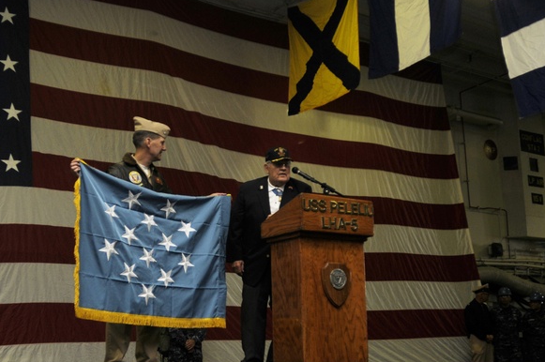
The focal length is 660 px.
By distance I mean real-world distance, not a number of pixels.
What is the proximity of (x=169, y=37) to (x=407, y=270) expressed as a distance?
443 cm

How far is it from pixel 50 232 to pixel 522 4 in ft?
15.0

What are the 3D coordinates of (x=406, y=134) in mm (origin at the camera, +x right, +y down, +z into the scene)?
(1909, -657, 9754)

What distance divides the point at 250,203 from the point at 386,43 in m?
3.09

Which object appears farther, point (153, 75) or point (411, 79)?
point (411, 79)

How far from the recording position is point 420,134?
9.92 meters

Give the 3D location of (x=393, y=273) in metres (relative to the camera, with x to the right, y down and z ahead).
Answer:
(1.61, 1.24, 8.95)

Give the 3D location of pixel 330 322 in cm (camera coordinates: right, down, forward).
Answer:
(31, 75, 351)

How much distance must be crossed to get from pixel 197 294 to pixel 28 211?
3069 mm

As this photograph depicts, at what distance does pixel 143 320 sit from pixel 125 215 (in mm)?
576

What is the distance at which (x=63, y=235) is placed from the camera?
632 centimetres

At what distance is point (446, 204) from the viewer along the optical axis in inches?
389

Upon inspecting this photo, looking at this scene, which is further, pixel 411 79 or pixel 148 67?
pixel 411 79

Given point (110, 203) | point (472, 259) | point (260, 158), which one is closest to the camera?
point (110, 203)

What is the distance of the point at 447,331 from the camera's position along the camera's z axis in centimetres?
928

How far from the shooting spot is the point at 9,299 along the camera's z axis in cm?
586

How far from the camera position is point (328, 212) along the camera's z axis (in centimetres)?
356

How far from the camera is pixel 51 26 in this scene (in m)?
6.74

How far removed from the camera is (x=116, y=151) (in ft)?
22.6

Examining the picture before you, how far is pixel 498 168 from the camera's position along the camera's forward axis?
12.4 metres

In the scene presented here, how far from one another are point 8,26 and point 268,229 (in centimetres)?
418

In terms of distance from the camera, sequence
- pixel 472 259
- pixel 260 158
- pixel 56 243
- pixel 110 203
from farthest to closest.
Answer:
1. pixel 472 259
2. pixel 260 158
3. pixel 56 243
4. pixel 110 203
